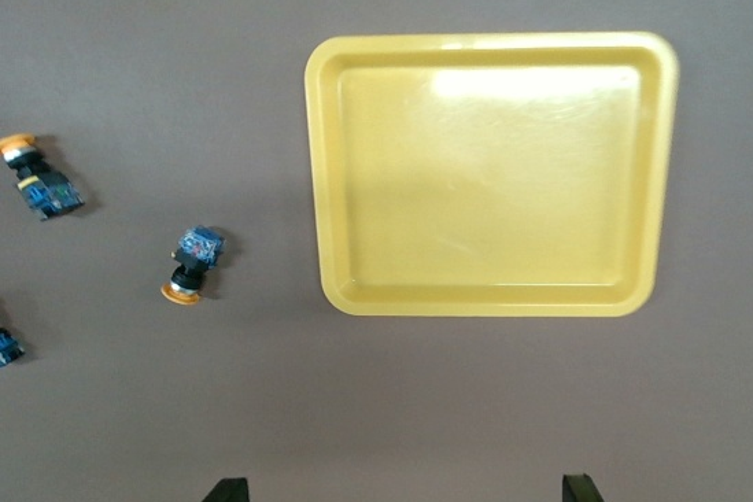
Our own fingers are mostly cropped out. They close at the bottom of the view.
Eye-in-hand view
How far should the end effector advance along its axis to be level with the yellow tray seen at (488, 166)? about 37.6 centimeters
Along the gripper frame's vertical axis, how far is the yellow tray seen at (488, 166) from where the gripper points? up: 14.1 centimeters
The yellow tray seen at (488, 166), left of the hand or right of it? right
